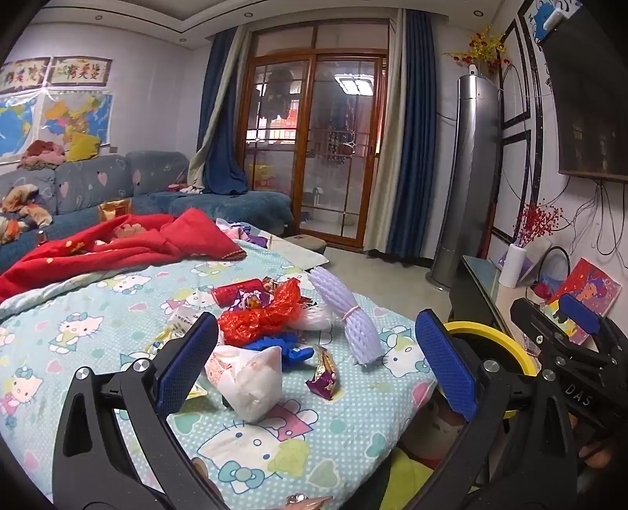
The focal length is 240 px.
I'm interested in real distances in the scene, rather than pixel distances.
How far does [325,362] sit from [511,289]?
41.86 inches

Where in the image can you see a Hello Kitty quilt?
(97, 313)

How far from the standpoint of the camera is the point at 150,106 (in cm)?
218.5

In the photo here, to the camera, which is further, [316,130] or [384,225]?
[316,130]

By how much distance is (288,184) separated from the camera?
2.662 metres

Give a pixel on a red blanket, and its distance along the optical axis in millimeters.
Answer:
[118,243], 452 millimeters

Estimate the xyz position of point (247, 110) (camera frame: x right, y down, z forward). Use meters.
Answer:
(-0.801, -1.697, 2.514)

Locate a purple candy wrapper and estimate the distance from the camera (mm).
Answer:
(324, 378), 239 mm

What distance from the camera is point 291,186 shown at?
2.648 m

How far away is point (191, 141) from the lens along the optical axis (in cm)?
271.7

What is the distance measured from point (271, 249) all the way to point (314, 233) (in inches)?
63.14

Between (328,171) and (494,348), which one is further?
(328,171)

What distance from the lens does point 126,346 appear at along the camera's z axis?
24.4 centimetres

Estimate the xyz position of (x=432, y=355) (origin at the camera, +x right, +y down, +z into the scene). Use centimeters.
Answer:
(5.3, 4.7, 9.1)

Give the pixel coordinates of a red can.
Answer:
(232, 292)

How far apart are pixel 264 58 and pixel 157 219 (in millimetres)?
2790

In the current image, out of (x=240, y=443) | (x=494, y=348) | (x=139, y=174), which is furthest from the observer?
(x=139, y=174)

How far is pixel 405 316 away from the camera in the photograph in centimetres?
140.8

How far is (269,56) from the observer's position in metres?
2.198

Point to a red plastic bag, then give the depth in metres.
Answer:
(267, 317), 0.298 metres

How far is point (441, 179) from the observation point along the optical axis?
6.260 ft

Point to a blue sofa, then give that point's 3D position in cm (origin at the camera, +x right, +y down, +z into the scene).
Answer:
[118, 184], at (-203.8, -69.1, 184.1)

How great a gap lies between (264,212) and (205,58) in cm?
261.7
